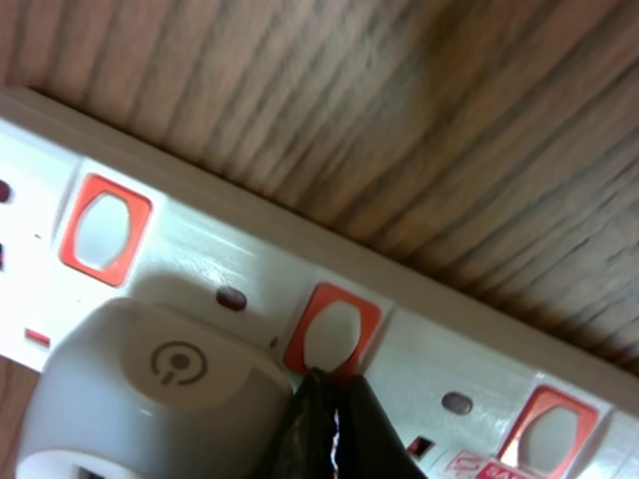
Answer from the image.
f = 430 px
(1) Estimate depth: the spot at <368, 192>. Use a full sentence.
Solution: The spot at <368, 192> is at a depth of 104 mm.
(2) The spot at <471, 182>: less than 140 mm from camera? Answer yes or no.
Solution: Yes.
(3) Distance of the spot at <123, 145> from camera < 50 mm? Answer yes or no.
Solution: No.
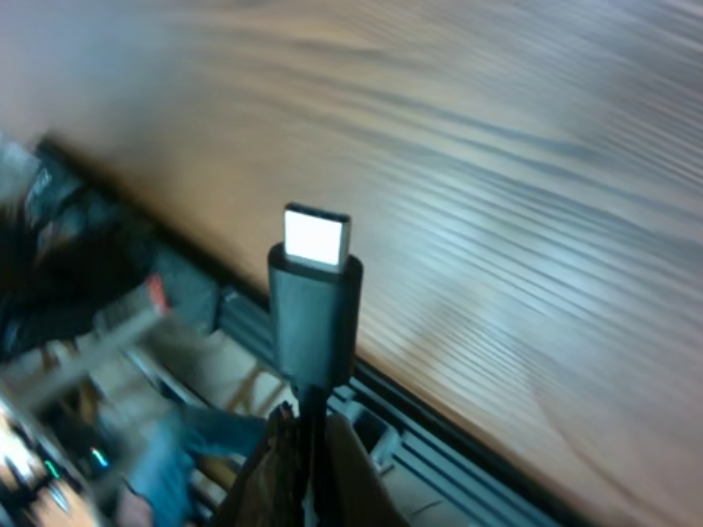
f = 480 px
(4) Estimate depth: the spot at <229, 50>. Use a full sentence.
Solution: The spot at <229, 50> is at a depth of 283 mm.
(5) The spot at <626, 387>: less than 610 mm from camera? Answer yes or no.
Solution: Yes.
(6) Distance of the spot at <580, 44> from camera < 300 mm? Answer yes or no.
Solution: Yes.
